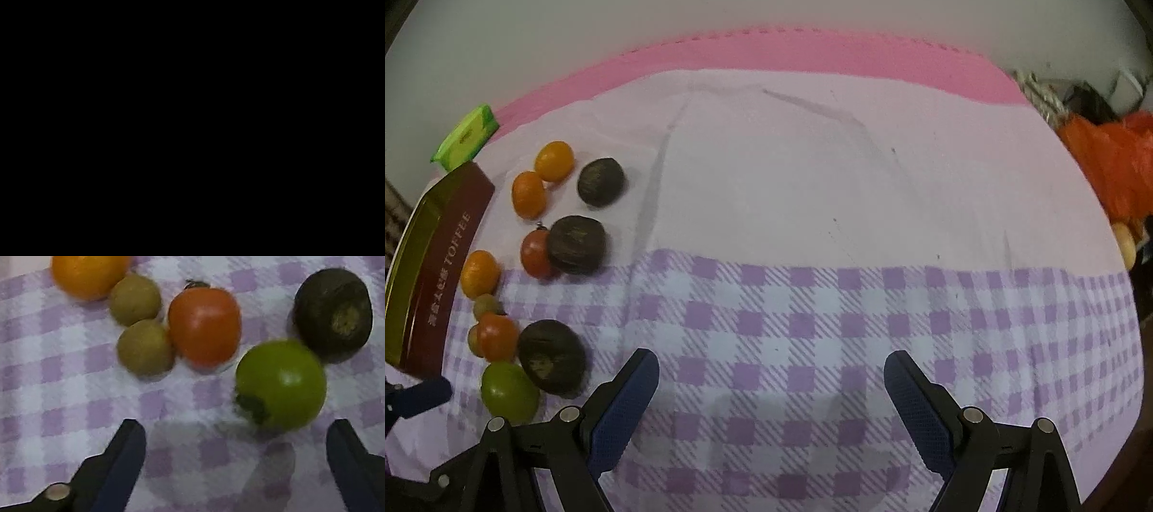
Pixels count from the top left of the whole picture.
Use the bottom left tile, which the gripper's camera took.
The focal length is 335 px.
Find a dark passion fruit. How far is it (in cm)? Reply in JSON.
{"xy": [333, 315], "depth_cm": 13.6}
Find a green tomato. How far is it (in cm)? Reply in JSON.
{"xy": [282, 385], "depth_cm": 11.9}
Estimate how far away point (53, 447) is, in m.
0.13
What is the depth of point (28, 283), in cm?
15.7
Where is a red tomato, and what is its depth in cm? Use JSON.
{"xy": [205, 325], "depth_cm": 12.9}
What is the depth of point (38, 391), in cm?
14.0
